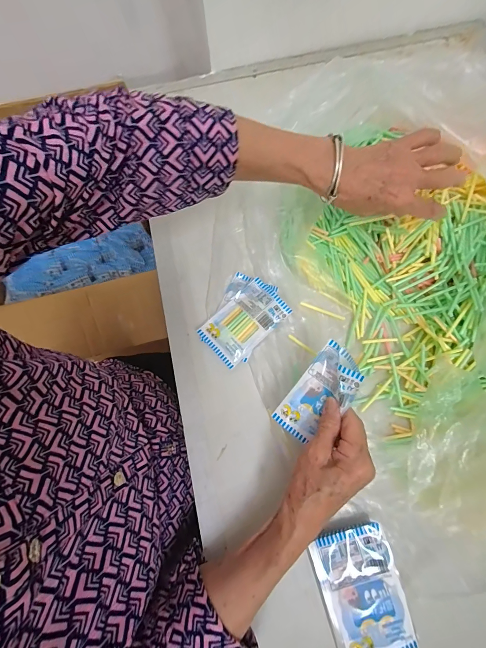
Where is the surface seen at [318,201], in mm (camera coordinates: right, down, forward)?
(89, -145, 356)

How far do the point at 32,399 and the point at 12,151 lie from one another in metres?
0.17

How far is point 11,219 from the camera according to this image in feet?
0.62

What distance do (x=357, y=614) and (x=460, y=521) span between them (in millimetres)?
130

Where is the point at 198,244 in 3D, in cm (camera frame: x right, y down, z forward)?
(-6.2, -11.0, 41.5)

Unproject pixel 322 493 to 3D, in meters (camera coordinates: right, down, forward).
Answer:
(0.068, 0.143, 0.253)

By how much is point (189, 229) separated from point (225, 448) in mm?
292

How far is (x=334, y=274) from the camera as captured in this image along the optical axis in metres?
0.39

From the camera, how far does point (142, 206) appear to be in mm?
278

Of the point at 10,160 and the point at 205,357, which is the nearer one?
the point at 10,160

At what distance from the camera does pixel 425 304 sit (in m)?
0.37

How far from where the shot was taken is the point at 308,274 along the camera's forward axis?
1.244 feet

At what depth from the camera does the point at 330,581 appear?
291 mm

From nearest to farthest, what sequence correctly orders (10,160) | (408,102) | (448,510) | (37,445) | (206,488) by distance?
(10,160) → (37,445) → (448,510) → (206,488) → (408,102)

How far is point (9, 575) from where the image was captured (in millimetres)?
157

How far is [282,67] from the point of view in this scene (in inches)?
20.09

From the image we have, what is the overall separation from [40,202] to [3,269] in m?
0.05

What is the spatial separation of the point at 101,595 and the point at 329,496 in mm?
188

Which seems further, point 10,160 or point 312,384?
point 312,384

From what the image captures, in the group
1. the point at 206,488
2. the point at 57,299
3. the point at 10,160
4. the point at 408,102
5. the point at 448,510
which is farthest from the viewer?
the point at 57,299

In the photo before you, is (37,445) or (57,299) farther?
(57,299)

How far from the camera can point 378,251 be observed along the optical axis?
0.38 meters

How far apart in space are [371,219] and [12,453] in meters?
0.43
